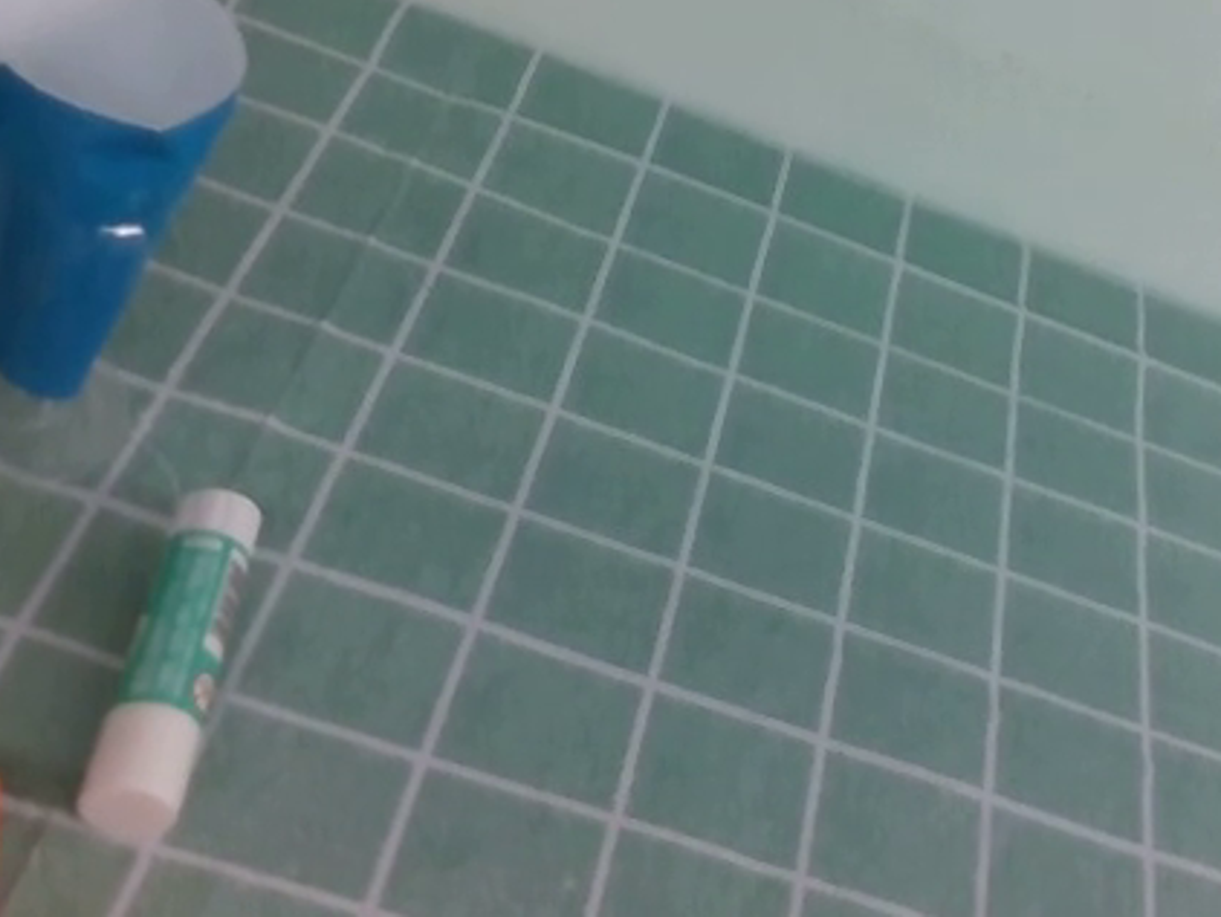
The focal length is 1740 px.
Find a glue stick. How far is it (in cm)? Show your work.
Location: (146, 750)
Edge pixels: (117, 836), (232, 493)
Span in pixels = √((232 − 117)² + (836 − 493)²) = 362 px
Physical span ≈ 8.5 cm
Depth = focal length × physical span / span in pixels = 1740 × 8.5 / 362 = 40.9 cm
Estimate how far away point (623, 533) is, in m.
0.50
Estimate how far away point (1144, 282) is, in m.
0.69
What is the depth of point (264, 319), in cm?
50.5
